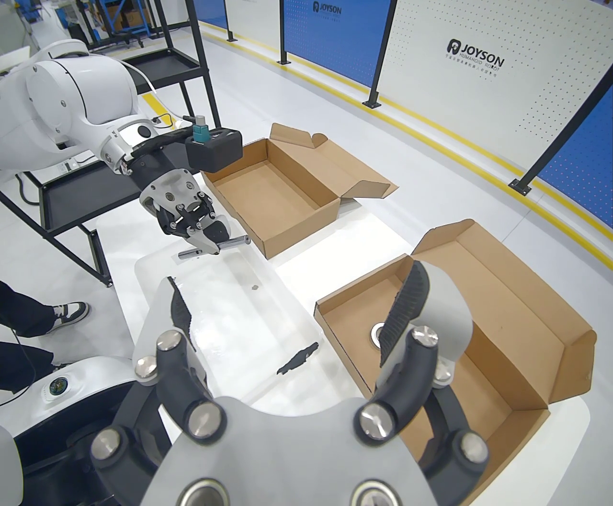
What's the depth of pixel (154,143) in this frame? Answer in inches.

10.6 in

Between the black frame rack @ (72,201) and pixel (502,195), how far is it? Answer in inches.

93.3 in

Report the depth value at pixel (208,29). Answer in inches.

134.3 in

